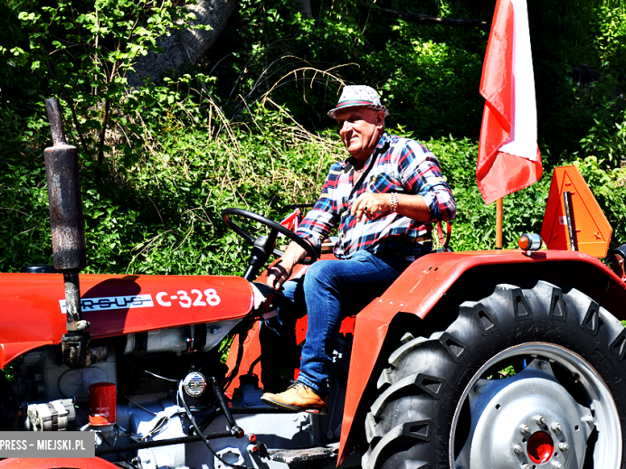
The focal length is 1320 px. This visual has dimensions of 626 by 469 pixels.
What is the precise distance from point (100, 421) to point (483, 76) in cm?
536

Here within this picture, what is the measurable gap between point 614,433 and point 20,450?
2.57m

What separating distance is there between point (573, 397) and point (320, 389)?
3.83 ft

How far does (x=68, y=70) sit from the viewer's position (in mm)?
10821

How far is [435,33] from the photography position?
2070 cm

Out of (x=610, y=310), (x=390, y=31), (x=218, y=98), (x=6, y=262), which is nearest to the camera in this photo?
(x=610, y=310)

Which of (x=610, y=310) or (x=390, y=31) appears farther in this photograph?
(x=390, y=31)

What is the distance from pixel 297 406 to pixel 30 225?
5.72 metres

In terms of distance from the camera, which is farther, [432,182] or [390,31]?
[390,31]

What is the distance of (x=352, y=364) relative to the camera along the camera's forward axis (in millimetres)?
5132

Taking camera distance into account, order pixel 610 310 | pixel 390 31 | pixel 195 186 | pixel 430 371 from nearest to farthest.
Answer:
pixel 430 371, pixel 610 310, pixel 195 186, pixel 390 31

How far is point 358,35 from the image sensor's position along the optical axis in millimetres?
16701

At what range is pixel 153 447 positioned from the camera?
16.2 feet

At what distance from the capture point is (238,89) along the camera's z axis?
16.2 meters

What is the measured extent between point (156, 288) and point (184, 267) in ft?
18.5

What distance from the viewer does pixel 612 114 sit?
1753 centimetres

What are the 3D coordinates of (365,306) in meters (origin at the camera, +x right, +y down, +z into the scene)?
(0.23, 0.31, 5.65)

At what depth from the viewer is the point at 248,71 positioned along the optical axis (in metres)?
16.2

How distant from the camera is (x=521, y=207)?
13.9 meters

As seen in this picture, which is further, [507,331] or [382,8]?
[382,8]

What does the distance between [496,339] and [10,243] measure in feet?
18.9

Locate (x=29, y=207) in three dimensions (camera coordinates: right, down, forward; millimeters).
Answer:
(-2287, -219, 10635)

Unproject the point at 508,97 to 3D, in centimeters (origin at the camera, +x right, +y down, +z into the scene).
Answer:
(135, -95, 907)
